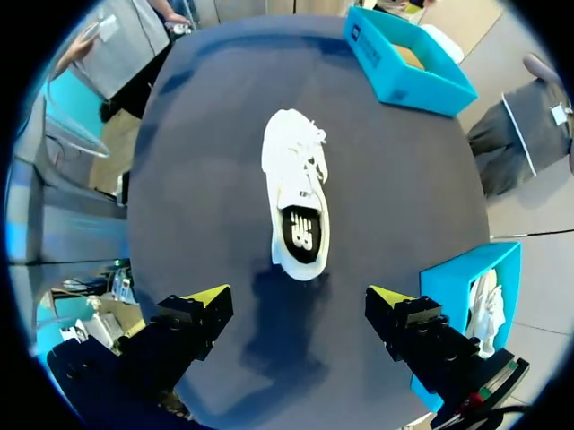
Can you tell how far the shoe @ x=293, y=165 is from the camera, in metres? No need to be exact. 0.25 metres
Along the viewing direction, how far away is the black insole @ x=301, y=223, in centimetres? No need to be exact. 29 centimetres
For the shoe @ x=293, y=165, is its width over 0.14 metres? no
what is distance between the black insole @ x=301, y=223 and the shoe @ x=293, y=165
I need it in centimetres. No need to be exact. 9 centimetres
